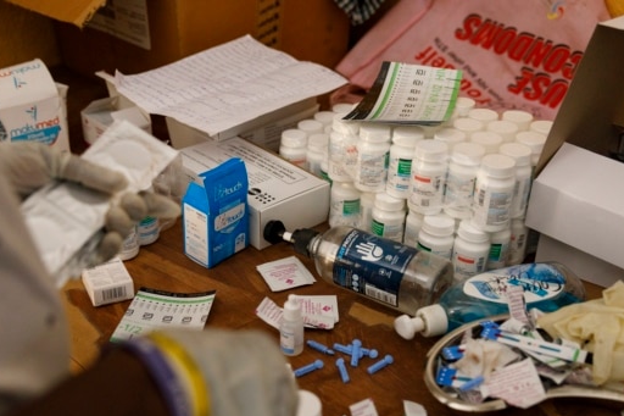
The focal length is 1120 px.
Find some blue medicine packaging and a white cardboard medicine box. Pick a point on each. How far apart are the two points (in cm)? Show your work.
Blue medicine packaging: pixel (216, 214), depth ≈ 113.4 cm
White cardboard medicine box: pixel (265, 186), depth ≈ 121.3 cm
Gap in the image plane ≈ 5.7 cm
Depth gap = 121.3 - 113.4 = 7.9 cm
Distance = sqrt(gap in the image plane^2 + depth gap^2) = sqrt(5.7^2 + 7.9^2) = 9.7 cm
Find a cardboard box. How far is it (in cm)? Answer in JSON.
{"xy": [250, 128], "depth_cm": 130.0}
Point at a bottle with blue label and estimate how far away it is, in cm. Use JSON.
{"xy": [492, 297], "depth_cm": 106.3}
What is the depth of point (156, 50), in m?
1.391
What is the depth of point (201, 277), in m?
1.157
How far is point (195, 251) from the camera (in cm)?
117.3
